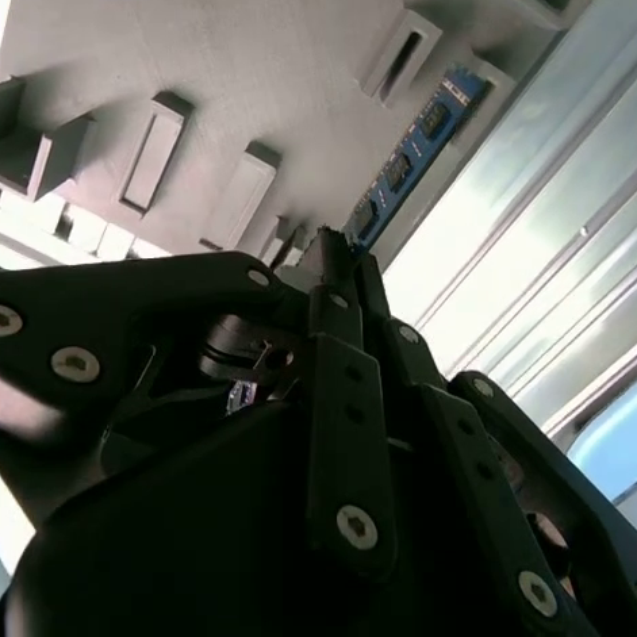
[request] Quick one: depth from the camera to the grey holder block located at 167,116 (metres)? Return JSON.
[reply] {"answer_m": 0.238}
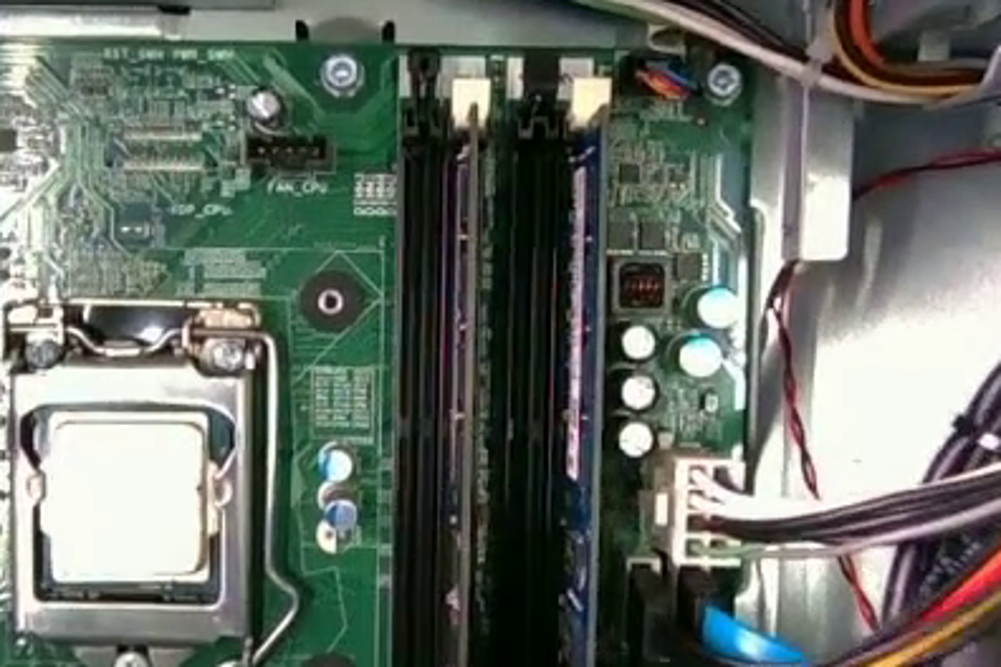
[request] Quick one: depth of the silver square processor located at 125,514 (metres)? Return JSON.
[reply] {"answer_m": 0.191}
